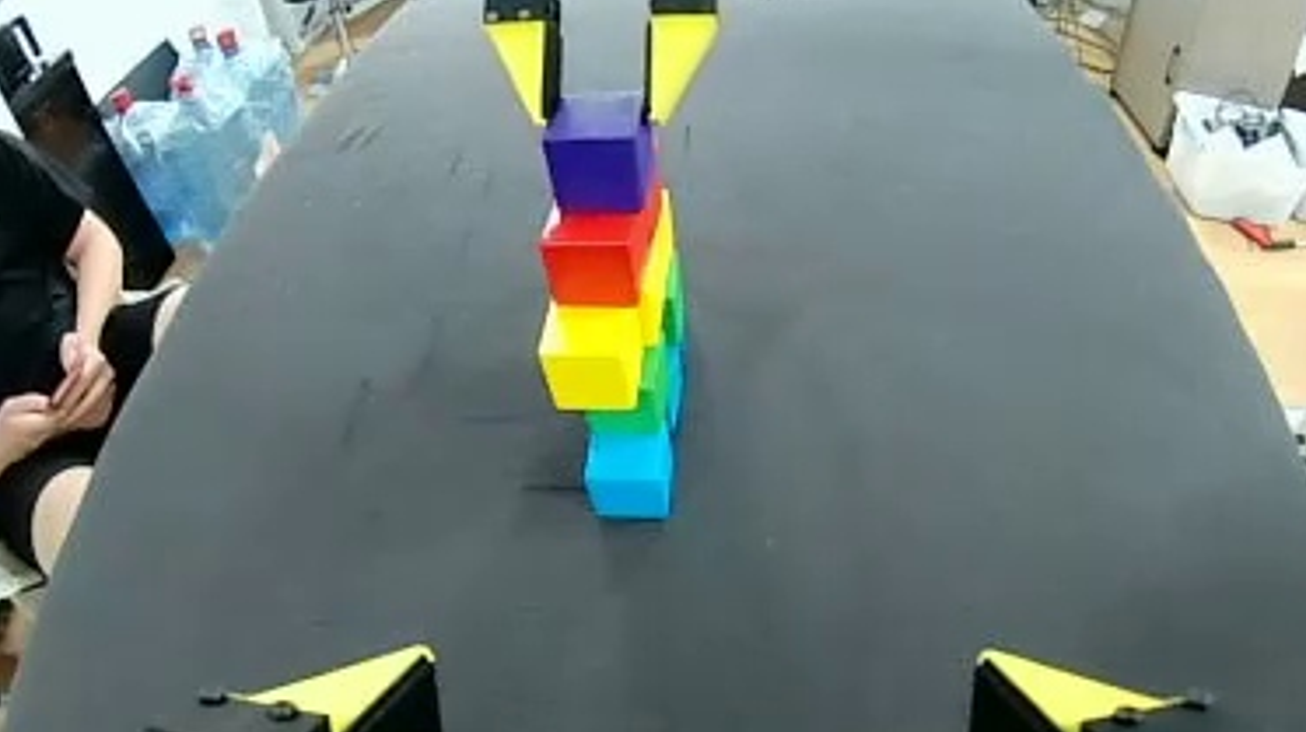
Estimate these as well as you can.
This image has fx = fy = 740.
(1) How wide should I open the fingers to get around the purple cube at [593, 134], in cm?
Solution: 3.4 cm
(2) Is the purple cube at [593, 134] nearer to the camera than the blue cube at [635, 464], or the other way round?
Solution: The purple cube
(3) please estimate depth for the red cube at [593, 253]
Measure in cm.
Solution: 24.0 cm
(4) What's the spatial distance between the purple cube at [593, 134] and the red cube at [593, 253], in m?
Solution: 0.040 m
